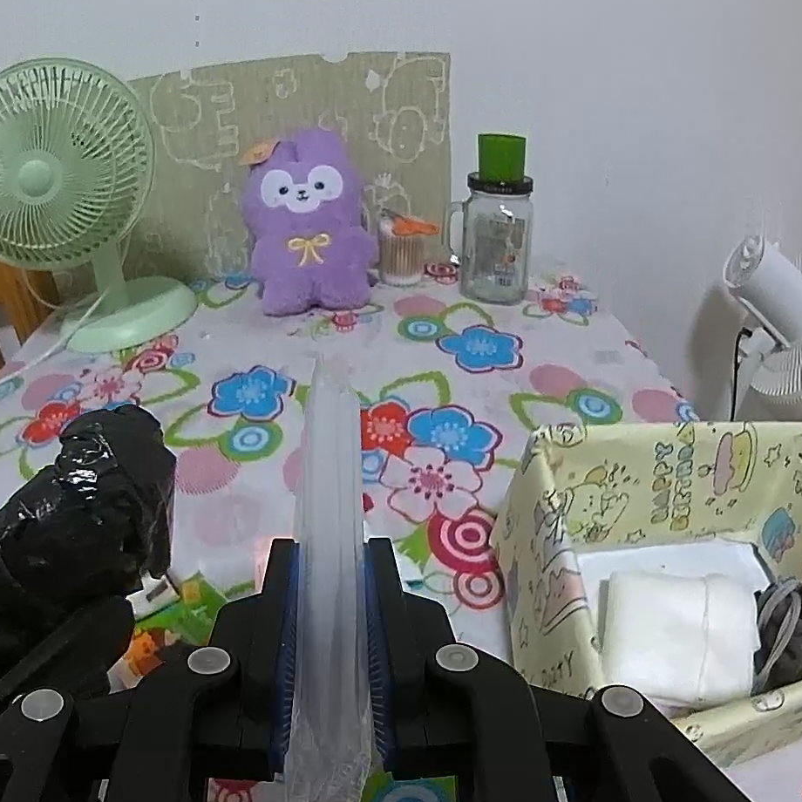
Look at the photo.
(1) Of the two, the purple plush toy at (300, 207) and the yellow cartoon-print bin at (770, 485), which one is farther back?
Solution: The purple plush toy
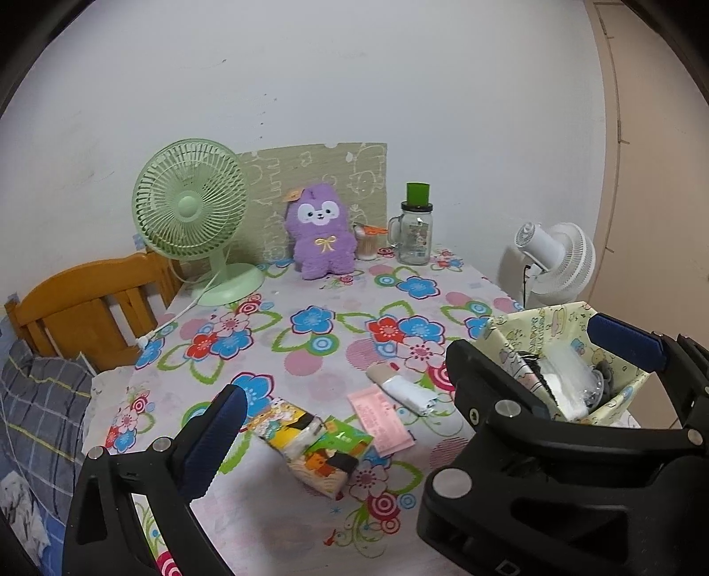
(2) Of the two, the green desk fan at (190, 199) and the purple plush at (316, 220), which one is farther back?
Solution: The purple plush
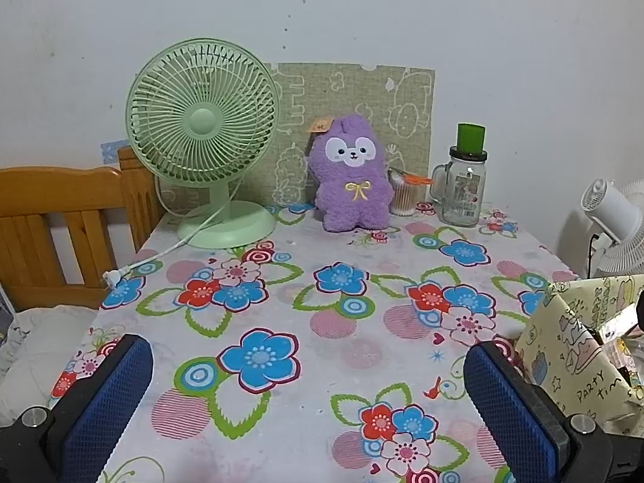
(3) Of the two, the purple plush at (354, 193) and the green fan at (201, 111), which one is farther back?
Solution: The purple plush
